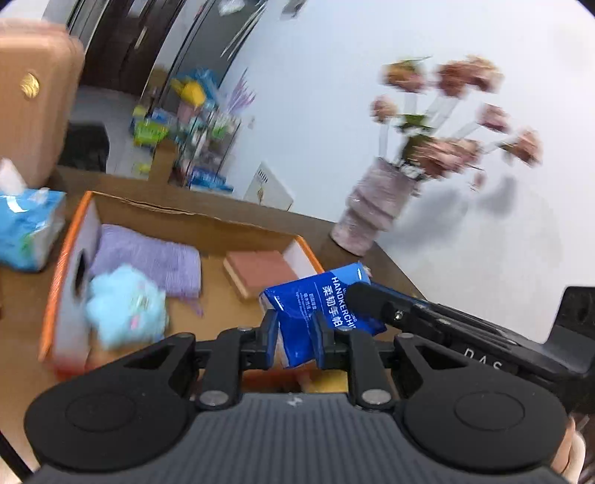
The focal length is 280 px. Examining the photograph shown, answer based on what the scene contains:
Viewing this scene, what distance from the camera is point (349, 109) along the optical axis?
1042mm

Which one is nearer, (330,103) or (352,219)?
(352,219)

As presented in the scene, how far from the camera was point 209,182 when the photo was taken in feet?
5.602

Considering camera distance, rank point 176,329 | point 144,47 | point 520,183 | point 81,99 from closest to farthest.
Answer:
1. point 176,329
2. point 520,183
3. point 81,99
4. point 144,47

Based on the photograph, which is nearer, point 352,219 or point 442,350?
point 442,350

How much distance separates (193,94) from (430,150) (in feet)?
7.377

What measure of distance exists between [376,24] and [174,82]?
1.936m

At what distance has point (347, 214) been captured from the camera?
0.676 meters

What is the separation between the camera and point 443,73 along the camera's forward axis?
35.3 cm

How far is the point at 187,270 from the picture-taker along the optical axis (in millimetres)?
324

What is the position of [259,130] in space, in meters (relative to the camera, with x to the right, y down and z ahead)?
(-0.230, -0.724, 1.593)

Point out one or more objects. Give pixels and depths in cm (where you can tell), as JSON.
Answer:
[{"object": "light blue plush", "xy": [126, 309], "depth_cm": 22.1}, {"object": "orange cardboard box", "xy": [186, 216], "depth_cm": 34.7}, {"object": "blue tissue packet", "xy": [26, 231]}, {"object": "blue handkerchief tissue pack", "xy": [327, 298], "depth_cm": 16.0}, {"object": "purple cloth", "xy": [149, 261], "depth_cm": 28.9}]

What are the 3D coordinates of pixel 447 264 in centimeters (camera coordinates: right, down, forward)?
(41.2, 4.5, 68.2)

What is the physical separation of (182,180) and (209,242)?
5.634 feet

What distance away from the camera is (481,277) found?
23.64 inches

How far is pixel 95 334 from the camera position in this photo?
0.691ft

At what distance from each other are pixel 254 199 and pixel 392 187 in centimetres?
102.0

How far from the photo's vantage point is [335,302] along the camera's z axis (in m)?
0.160
